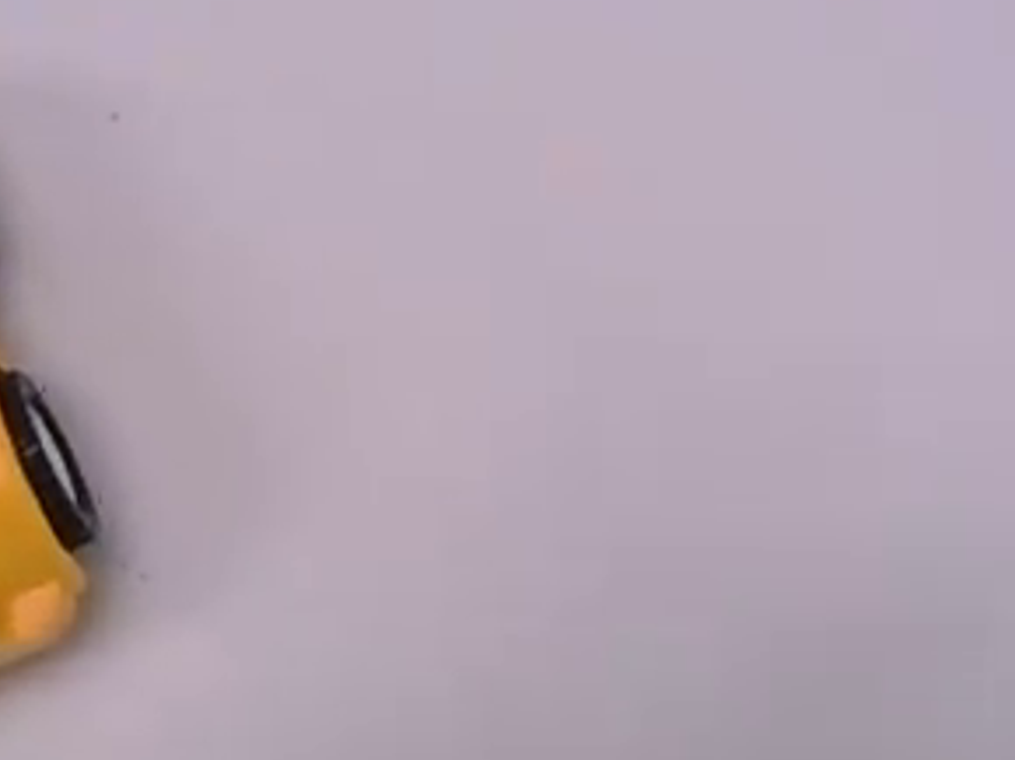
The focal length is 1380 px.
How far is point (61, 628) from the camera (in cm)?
18.1
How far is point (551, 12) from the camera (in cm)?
22.5
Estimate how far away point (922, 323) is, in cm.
21.0
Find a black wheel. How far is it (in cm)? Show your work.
Location: (40, 446)
Endpoints: (4, 374), (90, 546)
Apparent size = √((90 − 4)² + (546 − 374)²) = 192 px
Physical size ≈ 2.6 cm
Distance = focal length × physical size / apparent size = 1380 × 2.6 / 192 = 18.7 cm
